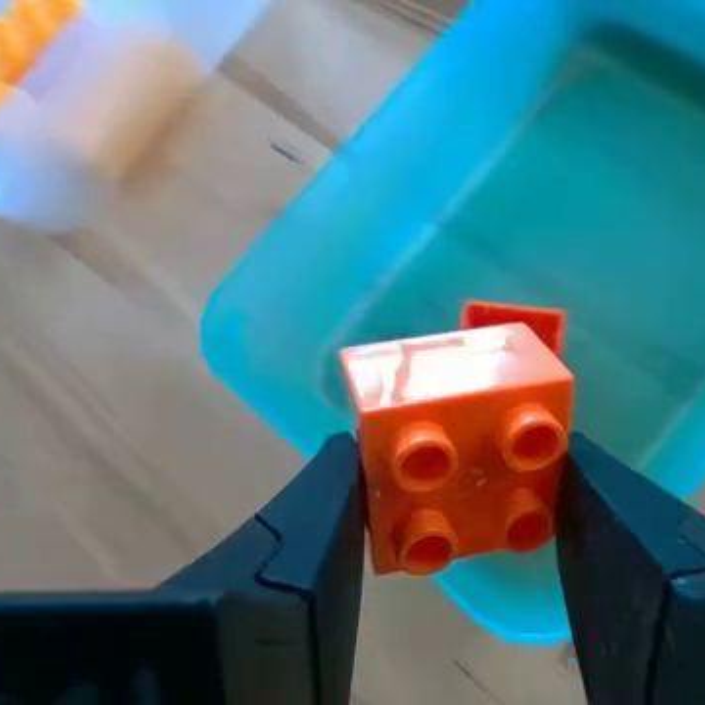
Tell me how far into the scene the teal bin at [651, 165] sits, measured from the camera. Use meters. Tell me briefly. The distance from the camera to the teal bin at [651, 165] is 0.227 meters.
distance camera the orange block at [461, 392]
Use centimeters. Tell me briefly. The orange block at [461, 392] lies at roughly 9.1 centimeters from the camera.
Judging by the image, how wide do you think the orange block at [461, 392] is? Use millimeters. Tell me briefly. For the orange block at [461, 392], the width is 29 millimeters.
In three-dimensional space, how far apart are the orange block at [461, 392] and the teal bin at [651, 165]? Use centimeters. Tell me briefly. distance from the orange block at [461, 392] to the teal bin at [651, 165] is roughly 17.6 centimeters
